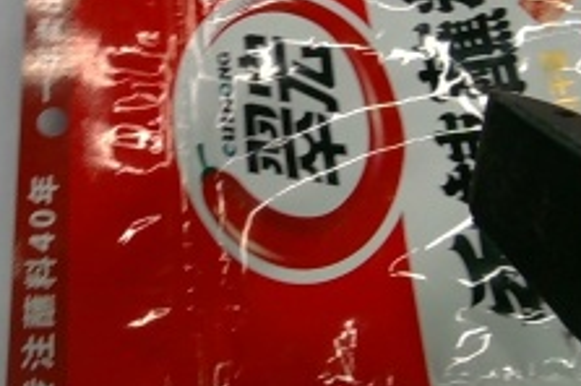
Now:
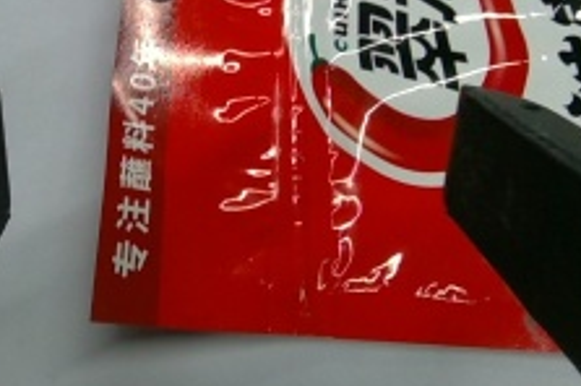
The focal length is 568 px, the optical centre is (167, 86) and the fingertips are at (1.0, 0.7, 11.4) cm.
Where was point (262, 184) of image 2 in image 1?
[158, 301]
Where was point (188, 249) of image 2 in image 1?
[92, 372]
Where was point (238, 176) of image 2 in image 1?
[135, 296]
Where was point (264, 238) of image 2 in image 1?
[161, 352]
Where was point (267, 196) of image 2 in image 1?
[162, 312]
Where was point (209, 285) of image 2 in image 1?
out of view
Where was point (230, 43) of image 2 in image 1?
[121, 164]
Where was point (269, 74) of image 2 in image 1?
[160, 190]
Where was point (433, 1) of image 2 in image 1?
[316, 92]
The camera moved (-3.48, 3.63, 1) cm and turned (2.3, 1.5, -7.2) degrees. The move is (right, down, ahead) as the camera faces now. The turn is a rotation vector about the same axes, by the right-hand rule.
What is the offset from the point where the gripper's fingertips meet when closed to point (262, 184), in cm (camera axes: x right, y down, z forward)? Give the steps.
Same point in image 1: (158, 301)
Lens distortion: small
Corrected for the turn = (158, 301) rotated by (-2.3, -1.5, 7.2) degrees = (114, 324)
Shift in x = 114 - 262 = -148 px
Pixels from centre = 114 - 167 = -53 px
Depth = (focal length × move right - pixels from centre × move ahead) / shift = (568 × (-3.48) - (-53) × 1) / (-148) = (-1976.64 - (-53)) / (-148) = -1923.64 / (-148) = 13.0 cm
Right of the camera = (x - centre x) × depth / focal length = (262 - 167) × 13.0 / 568 = 2.2 cm
Down from the camera = (y - centre y) × depth / focal length = (184 - 86) × 13.0 / 568 = 2.2 cm
From the fingertips = (right, down, depth) - fingertips = (2.2, 2.2, 13.0) - (1.0, 0.7, 11.4) = (1.2, 1.5, 1.6) cm
If I closed now, would that point be between the fingertips? no
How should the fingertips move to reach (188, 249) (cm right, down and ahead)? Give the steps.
Same point in image 1: (92, 372)
Lens distortion: small
Corrected for the turn = (92, 372) rotated by (-2.3, -1.5, 7.2) degrees = (37, 390)
Shift in x = 37 - 188 = -151 px
Pixels from centre = 37 - 167 = -130 px
Depth = (focal length × move right - pixels from centre × move ahead) / shift = (568 × (-3.48) - (-130) × 1) / (-151) = (-1976.64 - (-130)) / (-151) = -1846.64 / (-151) = 12.2 cm
Right of the camera = (x - centre x) × depth / focal length = (188 - 167) × 12.2 / 568 = 0.5 cm
Down from the camera = (y - centre y) × depth / focal length = (249 - 86) × 12.2 / 568 = 3.5 cm
From the fingertips = (right, down, depth) - fingertips = (0.5, 3.5, 12.2) - (1.0, 0.7, 11.4) = (-0.5, 2.8, 0.8) cm
If I closed now, would that point be between the fingertips? no
